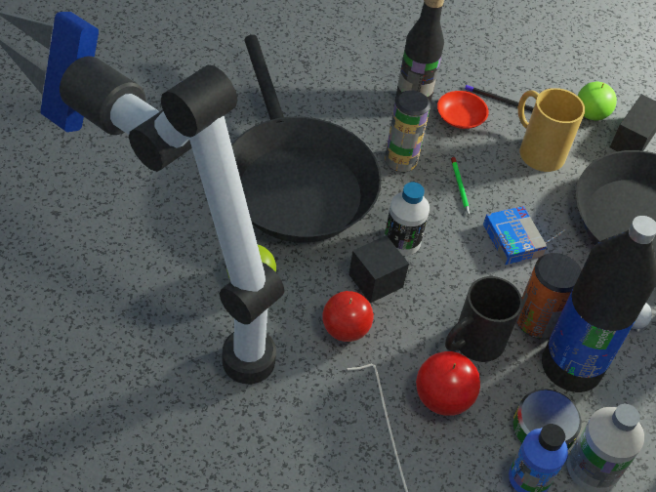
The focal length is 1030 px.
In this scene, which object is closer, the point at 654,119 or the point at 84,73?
the point at 84,73

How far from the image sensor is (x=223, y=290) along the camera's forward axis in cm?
123.5

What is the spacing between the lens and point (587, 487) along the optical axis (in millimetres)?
1303

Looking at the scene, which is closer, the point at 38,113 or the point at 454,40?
the point at 38,113

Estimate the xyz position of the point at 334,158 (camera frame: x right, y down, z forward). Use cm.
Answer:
(1.0, -13.8, 161.9)

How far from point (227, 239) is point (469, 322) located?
0.364m

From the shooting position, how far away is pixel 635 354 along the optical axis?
1.443 meters

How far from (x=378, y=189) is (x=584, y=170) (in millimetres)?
333

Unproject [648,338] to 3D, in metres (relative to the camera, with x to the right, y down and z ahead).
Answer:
(0.462, 0.133, 1.463)

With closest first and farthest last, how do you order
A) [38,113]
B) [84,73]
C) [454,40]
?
[84,73], [38,113], [454,40]

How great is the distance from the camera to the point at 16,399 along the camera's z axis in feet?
4.334

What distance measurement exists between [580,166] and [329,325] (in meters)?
0.549

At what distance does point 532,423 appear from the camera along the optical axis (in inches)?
52.04

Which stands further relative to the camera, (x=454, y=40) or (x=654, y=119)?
(x=454, y=40)

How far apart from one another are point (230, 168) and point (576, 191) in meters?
0.660

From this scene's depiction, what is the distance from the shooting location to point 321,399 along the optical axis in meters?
1.357

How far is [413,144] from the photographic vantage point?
1567 mm

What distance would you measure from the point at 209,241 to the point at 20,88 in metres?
0.433

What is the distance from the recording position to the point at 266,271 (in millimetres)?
1242

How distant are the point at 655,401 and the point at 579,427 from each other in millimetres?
145

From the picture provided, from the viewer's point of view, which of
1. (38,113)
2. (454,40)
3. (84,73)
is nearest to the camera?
(84,73)

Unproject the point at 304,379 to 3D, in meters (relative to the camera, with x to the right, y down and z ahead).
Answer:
(-0.032, 0.178, 1.374)

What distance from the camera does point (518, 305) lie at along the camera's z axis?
136.4 centimetres
